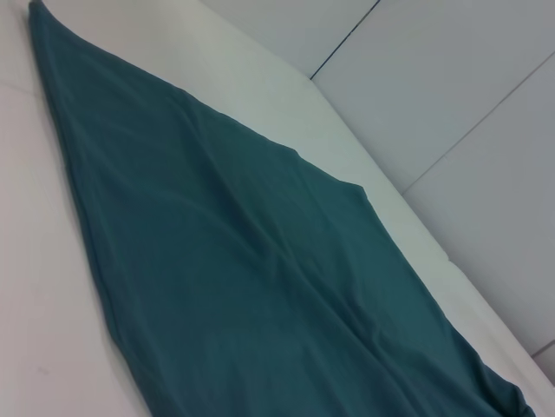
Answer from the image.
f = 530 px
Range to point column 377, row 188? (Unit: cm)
96.0 centimeters
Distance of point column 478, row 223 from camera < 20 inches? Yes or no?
no
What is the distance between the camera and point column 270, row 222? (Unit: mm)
505 millimeters
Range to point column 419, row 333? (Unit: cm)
56.6 centimeters
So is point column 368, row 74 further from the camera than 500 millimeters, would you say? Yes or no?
yes
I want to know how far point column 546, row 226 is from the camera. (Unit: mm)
904 millimeters
